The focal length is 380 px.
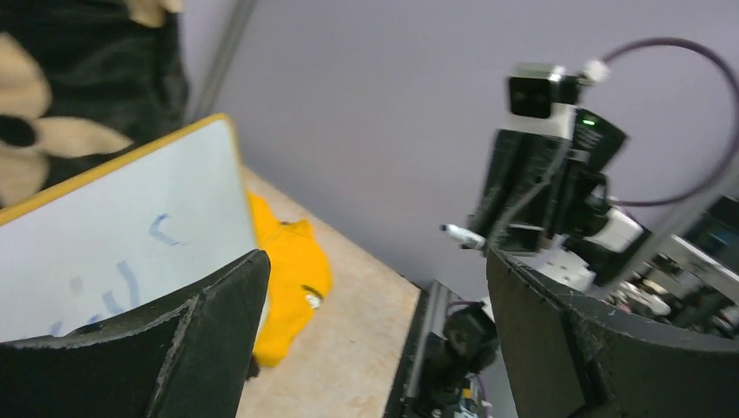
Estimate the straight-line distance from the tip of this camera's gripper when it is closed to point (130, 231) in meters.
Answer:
0.22

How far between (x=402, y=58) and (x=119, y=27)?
0.56m

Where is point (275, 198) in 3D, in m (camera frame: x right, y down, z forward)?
(-0.228, -0.025, 0.859)

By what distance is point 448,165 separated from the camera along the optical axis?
849 millimetres

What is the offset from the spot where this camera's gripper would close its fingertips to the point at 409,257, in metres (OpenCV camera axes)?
(0.083, 0.101, 0.791)

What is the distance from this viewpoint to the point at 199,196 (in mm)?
362

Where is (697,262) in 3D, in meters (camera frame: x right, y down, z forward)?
(0.785, 0.130, 0.907)

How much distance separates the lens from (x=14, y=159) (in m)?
0.34

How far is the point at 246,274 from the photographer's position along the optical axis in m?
0.12

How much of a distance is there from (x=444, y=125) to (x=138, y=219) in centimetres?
66.5

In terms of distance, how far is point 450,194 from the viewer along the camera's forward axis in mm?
868

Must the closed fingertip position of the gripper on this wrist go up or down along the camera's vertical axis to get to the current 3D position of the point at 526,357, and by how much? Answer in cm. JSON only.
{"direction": "down", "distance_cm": 2.3}

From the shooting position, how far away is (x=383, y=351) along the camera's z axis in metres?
0.63

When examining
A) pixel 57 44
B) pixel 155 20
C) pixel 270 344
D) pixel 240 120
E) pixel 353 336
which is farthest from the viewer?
pixel 240 120

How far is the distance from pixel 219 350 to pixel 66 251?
187 mm

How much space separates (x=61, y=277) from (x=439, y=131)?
726 millimetres

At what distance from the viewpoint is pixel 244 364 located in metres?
0.12

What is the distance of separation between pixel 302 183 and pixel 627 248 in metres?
0.70

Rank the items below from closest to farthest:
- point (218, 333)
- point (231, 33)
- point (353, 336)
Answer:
point (218, 333) < point (353, 336) < point (231, 33)

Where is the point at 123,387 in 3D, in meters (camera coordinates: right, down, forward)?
(-0.044, 0.031, 0.064)

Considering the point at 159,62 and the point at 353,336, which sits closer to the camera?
the point at 159,62

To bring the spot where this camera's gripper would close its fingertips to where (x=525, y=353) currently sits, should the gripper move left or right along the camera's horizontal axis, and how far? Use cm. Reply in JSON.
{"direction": "right", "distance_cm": 4.3}

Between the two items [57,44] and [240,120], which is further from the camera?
[240,120]

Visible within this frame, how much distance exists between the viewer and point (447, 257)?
916 mm

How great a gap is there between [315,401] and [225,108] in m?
0.75

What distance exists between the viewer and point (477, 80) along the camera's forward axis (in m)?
0.78

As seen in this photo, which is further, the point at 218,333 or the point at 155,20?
the point at 155,20
